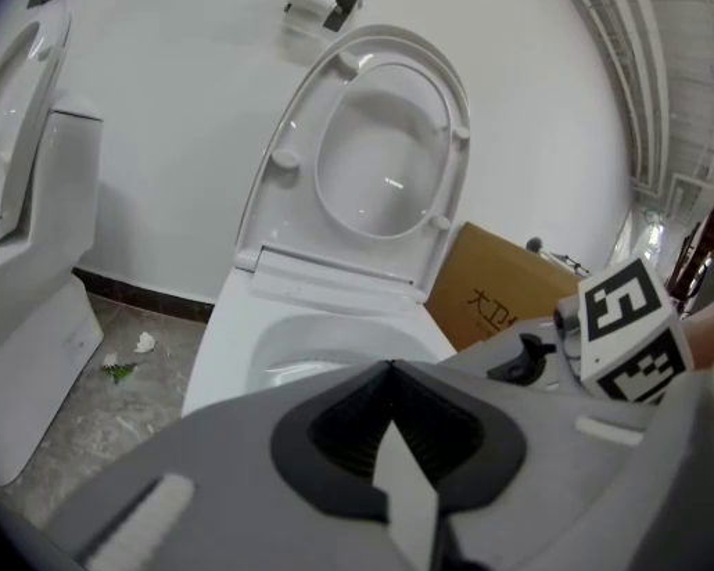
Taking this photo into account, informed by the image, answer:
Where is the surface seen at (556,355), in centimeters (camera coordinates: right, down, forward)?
(16.1, 6.3, 12.4)

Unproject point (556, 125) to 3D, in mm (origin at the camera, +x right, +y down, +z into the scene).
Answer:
(1017, -819, 600)

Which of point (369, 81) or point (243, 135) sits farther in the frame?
point (243, 135)

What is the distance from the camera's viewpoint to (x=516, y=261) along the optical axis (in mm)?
542

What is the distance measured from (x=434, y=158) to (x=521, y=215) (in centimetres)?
80.4

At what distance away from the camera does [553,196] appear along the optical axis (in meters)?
0.820

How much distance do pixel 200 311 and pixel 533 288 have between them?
107.6 cm

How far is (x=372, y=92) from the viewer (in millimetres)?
304

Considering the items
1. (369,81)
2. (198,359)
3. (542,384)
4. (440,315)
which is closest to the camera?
(542,384)

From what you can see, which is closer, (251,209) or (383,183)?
(251,209)

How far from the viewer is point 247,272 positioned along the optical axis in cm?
31.7

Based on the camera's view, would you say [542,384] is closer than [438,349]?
Yes

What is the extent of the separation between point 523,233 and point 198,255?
1413mm

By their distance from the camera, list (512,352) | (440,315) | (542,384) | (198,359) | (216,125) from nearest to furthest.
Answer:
(542,384) → (512,352) → (198,359) → (216,125) → (440,315)

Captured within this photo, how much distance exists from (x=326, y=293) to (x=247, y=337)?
0.477 feet

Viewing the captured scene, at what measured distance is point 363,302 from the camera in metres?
0.358

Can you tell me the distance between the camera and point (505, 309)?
22.13 inches

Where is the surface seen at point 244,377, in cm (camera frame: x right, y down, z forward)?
(-10.7, 8.8, 18.4)

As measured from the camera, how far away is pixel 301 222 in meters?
0.324

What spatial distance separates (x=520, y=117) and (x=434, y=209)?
798 mm

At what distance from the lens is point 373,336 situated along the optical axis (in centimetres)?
36.3

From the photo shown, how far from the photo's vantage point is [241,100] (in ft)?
1.301

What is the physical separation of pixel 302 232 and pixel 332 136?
0.601 ft
